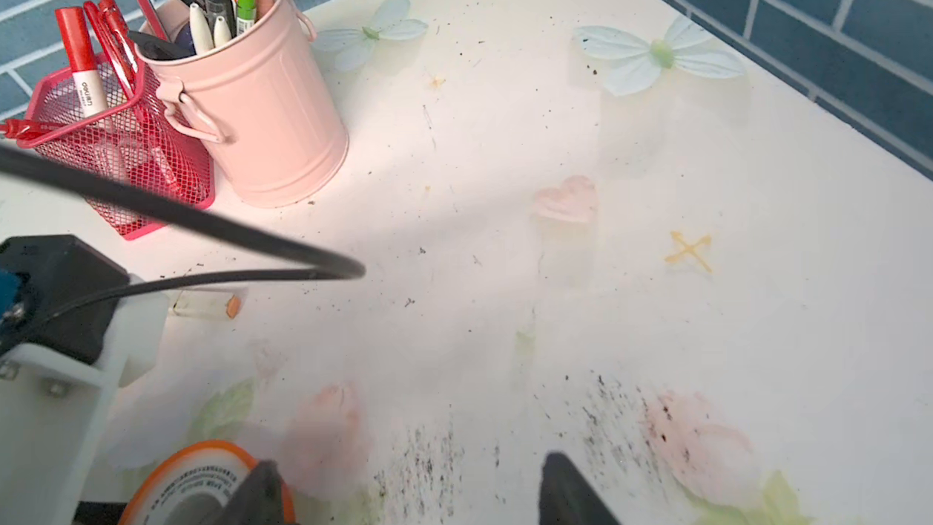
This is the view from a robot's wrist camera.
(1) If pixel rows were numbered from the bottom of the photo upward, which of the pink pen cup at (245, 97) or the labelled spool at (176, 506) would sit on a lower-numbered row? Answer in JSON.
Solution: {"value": "the labelled spool"}
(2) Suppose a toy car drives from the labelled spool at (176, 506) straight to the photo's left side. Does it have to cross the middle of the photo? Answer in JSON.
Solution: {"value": "no"}
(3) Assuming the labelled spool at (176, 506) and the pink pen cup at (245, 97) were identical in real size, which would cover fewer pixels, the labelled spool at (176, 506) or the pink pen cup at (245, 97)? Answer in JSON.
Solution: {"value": "the pink pen cup"}
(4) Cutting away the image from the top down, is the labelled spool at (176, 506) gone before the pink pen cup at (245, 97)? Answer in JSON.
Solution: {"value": "no"}
